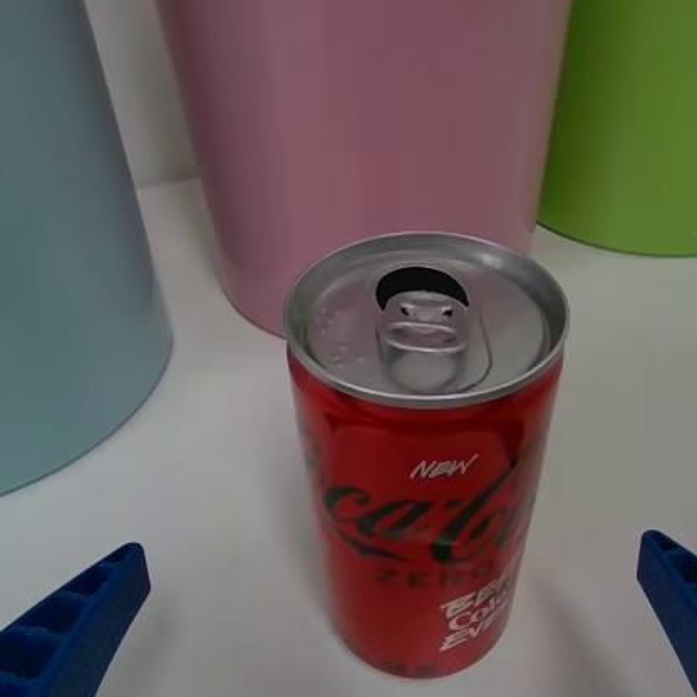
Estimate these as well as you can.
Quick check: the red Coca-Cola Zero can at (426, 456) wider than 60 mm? Nope.
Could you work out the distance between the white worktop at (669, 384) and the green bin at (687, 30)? About 138 mm.
